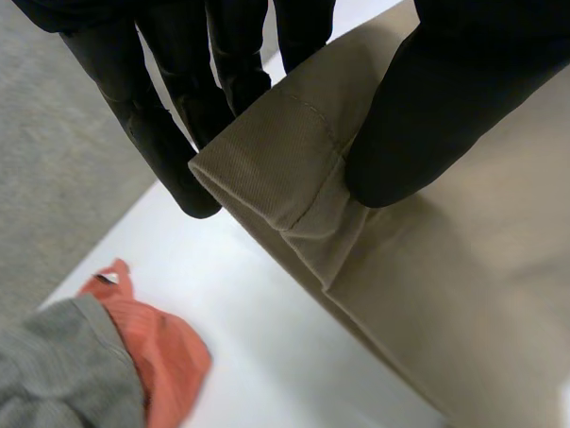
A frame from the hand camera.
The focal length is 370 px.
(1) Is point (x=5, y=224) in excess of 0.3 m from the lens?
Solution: Yep.
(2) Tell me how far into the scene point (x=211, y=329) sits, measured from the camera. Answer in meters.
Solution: About 0.382 m.
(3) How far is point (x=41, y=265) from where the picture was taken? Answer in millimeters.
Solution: About 629 mm.
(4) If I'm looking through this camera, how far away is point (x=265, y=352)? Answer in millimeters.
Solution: About 331 mm.
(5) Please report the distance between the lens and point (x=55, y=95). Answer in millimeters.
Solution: About 584 mm.
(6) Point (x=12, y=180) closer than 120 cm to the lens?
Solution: Yep.
